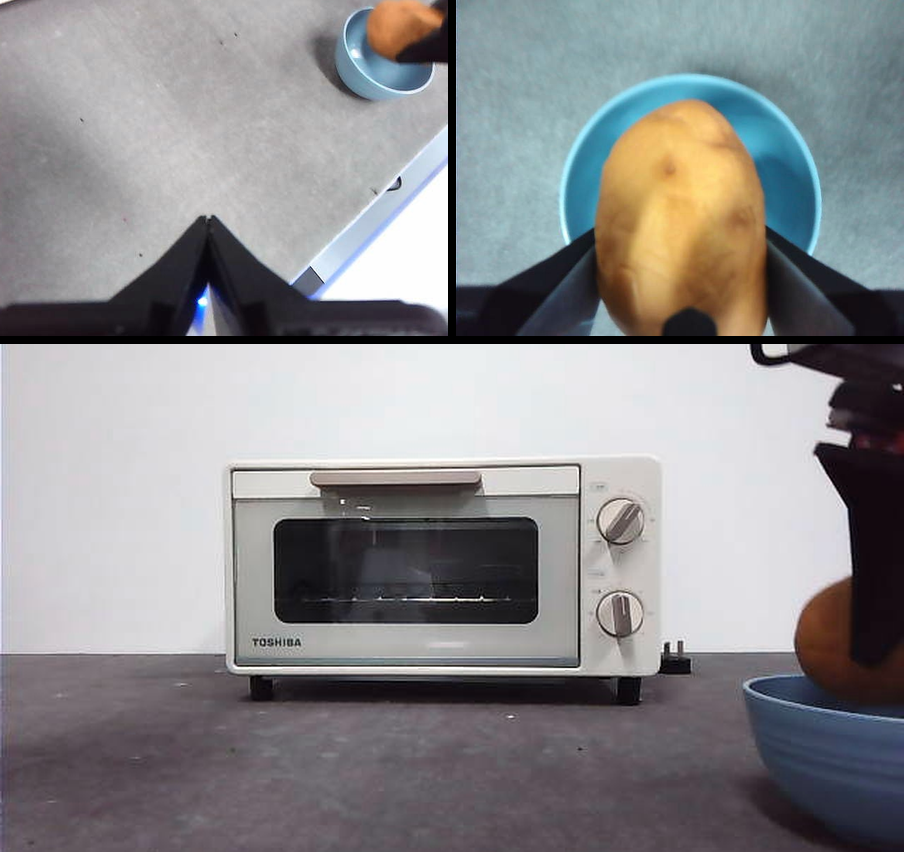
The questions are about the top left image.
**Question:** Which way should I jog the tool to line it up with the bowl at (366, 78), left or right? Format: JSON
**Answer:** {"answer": "right"}

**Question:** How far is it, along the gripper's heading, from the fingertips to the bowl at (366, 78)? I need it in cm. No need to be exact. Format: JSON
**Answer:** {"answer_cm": 33}

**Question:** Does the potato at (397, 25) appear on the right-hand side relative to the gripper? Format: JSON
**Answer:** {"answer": true}

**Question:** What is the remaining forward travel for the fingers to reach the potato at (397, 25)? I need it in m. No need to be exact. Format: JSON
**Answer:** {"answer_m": 0.26}

